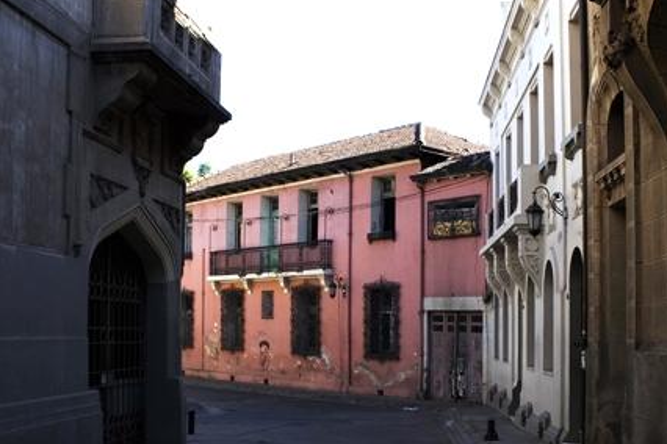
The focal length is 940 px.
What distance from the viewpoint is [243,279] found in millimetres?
36665

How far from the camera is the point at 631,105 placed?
33.7 feet

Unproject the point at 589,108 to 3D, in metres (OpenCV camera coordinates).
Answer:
(3.41, -1.51, 12.46)

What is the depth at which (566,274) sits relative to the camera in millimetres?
14952

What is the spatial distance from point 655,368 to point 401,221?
2121 cm

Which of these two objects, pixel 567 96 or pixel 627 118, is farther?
pixel 567 96

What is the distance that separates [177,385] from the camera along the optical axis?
1345 centimetres

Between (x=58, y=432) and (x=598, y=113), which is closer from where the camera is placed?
(x=58, y=432)

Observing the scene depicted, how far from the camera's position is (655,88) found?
30.7 feet

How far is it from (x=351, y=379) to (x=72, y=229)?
21925 millimetres

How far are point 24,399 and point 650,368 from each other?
6306mm

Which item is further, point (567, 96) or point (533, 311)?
point (533, 311)

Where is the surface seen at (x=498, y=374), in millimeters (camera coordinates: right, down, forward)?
(4287, 3960, 24091)

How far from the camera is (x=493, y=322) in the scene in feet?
83.5

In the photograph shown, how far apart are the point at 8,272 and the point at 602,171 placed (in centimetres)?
730

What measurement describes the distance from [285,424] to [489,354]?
7710 millimetres

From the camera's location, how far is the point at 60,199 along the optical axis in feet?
33.7

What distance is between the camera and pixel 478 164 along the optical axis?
27.4 meters

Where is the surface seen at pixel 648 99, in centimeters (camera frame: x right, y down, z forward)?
(317, -123, 939)

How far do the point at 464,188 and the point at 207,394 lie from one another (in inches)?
436

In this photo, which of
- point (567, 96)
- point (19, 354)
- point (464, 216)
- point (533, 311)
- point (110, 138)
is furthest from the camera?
point (464, 216)

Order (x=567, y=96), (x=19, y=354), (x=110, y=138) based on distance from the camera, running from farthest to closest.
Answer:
(x=567, y=96)
(x=110, y=138)
(x=19, y=354)

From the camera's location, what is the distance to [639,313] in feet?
33.0
